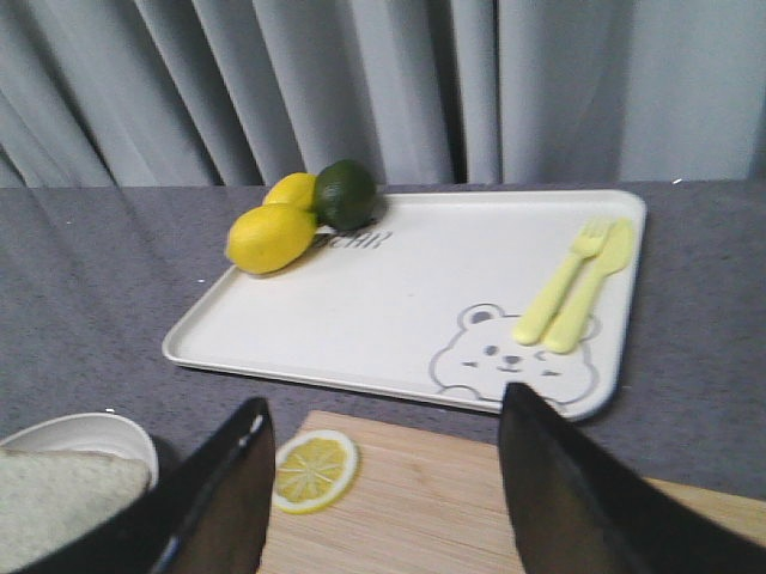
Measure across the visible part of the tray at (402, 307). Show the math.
Real span ≈ 37.2 cm
Edges: (223, 275), (629, 307)
Span in the image = √((629 − 223)² + (307 − 275)²) = 407 px
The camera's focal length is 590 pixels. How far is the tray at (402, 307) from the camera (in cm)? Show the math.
Distance from the camera = focal length × real span ÷ span in the image = 590 × 37.2 ÷ 407 = 53.9 cm
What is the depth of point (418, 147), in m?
0.64
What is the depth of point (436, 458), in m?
0.35
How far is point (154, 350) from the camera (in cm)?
53.1
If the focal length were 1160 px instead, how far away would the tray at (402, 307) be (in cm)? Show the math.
Distance from the camera = focal length × real span ÷ span in the image = 1160 × 37.2 ÷ 407 = 106.0 cm
